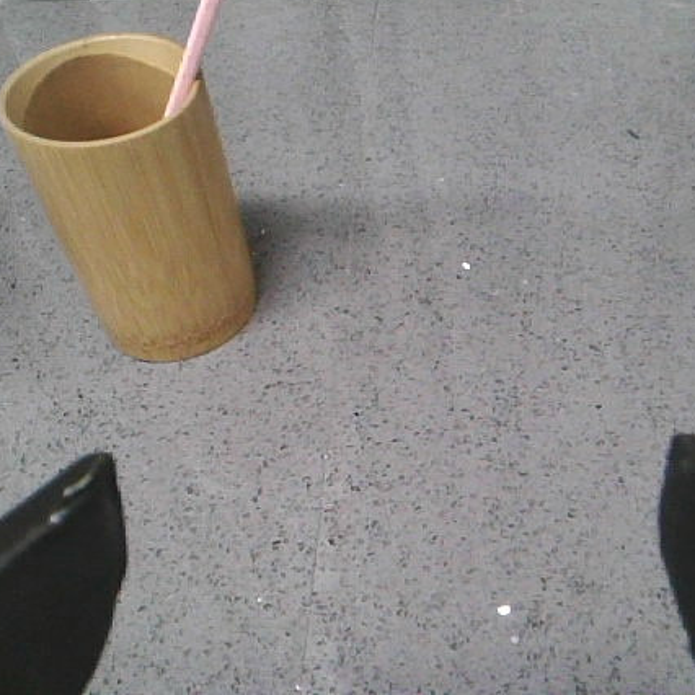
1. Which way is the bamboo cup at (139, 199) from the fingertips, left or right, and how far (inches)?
3.9 to the left
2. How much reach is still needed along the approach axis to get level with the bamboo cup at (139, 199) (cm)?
20.3
